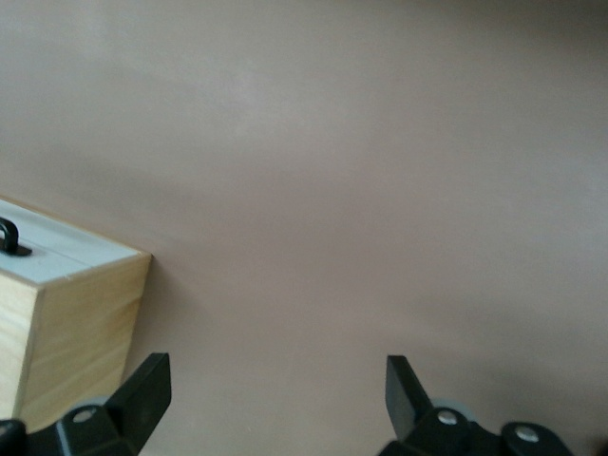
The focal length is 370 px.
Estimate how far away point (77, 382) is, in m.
0.496
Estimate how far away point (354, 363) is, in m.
0.545
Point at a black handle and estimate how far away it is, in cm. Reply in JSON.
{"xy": [9, 247], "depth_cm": 43.6}
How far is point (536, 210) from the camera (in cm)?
47.4
